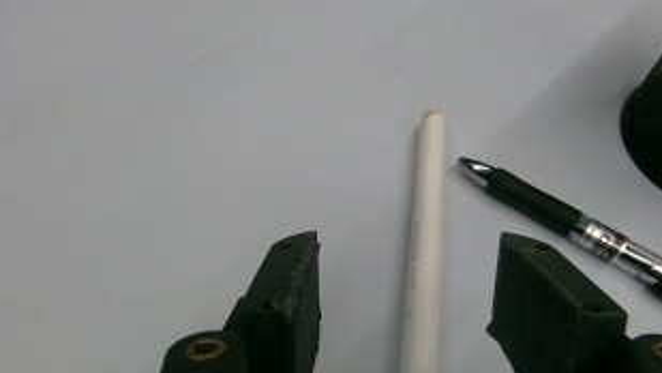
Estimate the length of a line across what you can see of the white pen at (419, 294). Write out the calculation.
Physical size: about 1.3 cm
Edges: (405, 294), (439, 296)
Apparent size = sqrt((439 - 405)^2 + (296 - 294)^2) = 34 px
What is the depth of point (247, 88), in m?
0.23
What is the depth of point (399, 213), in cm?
19.5
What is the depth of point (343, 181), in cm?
20.2
